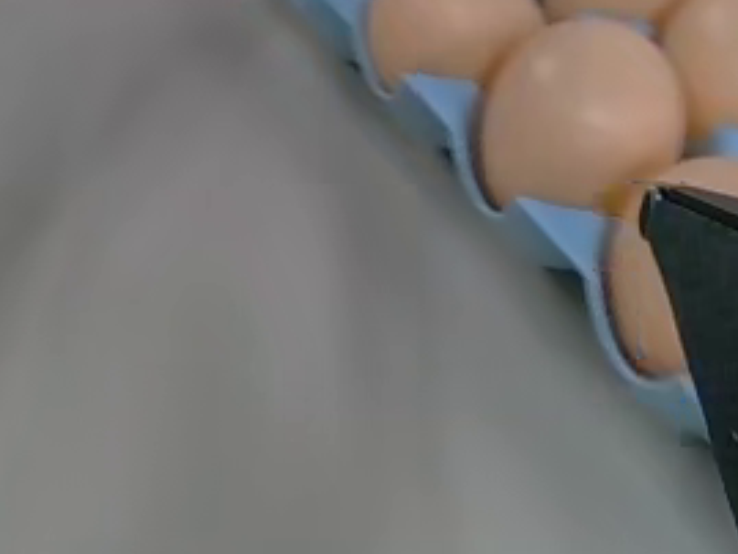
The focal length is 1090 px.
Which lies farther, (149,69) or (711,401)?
(149,69)

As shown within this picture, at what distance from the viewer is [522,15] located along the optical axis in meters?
0.25

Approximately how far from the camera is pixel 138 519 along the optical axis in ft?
0.63

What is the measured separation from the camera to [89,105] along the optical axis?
0.28 meters

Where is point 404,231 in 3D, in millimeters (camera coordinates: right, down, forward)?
(8, -11, 252)

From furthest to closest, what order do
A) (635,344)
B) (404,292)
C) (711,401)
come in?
(404,292)
(635,344)
(711,401)

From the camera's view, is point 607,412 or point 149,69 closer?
point 607,412

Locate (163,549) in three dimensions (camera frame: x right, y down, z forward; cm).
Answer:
(-3.5, 4.6, 19.0)

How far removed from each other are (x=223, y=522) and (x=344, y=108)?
0.13m

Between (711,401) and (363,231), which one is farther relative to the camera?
(363,231)

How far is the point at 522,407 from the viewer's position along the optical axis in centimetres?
21.8

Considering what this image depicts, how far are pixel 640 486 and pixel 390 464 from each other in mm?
44

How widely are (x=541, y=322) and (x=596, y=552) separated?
0.05 meters

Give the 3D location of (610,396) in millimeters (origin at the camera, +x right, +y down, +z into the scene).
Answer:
(46, 22, 222)

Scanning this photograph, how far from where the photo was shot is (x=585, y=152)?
0.22 m

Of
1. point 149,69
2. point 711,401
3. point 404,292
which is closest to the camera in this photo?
point 711,401

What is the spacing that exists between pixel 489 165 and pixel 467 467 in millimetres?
62

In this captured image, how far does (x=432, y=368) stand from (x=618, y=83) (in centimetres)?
6.8

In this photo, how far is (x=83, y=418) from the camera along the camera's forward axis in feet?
0.68

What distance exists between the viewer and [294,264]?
24.1 cm

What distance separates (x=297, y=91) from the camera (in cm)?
28.7

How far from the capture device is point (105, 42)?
0.30 m

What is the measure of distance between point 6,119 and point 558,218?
0.475 feet
